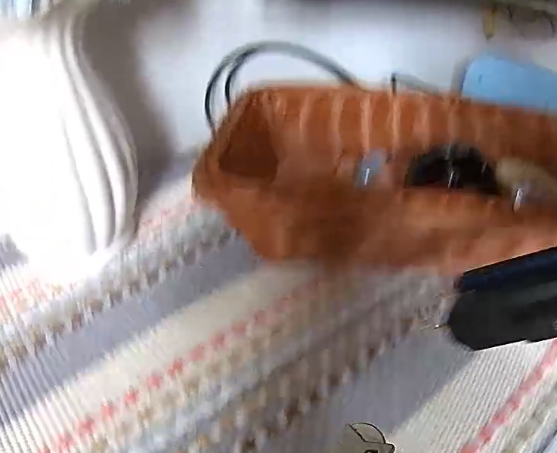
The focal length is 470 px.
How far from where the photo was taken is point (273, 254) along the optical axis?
265mm

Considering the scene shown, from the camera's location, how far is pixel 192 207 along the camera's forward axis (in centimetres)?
32.9

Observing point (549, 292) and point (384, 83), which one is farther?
point (384, 83)

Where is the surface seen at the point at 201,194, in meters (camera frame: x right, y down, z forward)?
(-0.037, -0.016, 0.227)

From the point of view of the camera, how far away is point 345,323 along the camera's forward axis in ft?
0.763

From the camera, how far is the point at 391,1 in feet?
1.587

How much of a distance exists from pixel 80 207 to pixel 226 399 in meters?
0.133

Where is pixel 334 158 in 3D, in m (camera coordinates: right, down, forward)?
(0.042, -0.055, 0.368)

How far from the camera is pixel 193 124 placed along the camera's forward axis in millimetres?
406

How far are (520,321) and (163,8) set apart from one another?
1.128 ft

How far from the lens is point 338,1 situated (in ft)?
1.455

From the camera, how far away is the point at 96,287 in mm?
264

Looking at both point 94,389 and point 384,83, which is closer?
point 94,389

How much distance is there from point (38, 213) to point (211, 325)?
11.9 centimetres

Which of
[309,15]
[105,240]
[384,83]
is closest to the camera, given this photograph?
[105,240]

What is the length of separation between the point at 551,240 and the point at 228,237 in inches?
7.47

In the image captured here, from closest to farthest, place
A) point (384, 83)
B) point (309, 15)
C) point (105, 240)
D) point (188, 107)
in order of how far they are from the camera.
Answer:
point (105, 240) < point (188, 107) < point (309, 15) < point (384, 83)

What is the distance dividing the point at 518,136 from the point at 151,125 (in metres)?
0.301

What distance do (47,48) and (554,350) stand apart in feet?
1.007

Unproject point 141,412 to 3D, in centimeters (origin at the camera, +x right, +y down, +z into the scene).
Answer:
(-6.4, 7.9, 19.1)

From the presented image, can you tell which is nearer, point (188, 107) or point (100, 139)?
point (100, 139)

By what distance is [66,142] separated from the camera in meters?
0.229

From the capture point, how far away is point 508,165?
337 mm
